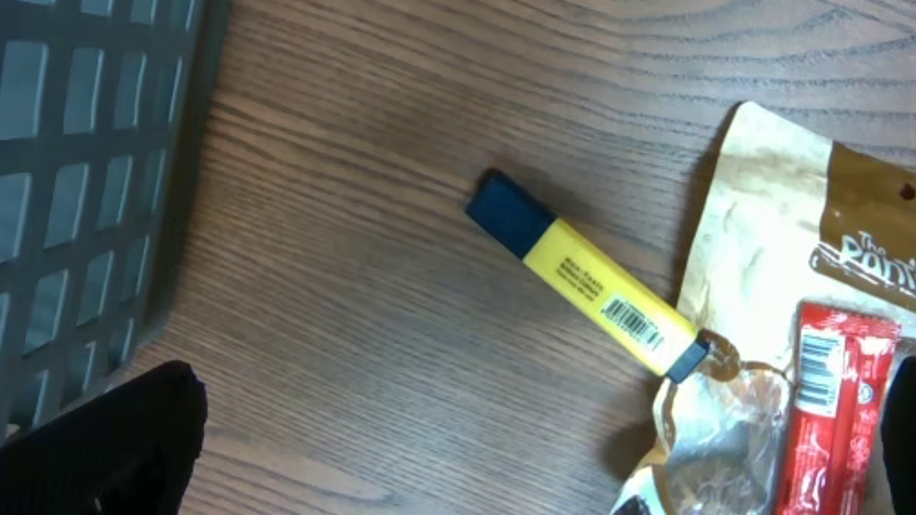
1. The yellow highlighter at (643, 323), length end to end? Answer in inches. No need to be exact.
5
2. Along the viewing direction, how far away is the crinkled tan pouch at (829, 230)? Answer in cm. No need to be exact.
23
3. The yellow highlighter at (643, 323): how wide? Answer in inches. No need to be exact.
1
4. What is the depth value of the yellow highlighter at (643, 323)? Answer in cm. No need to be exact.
25
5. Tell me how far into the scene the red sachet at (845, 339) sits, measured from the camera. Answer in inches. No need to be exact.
9
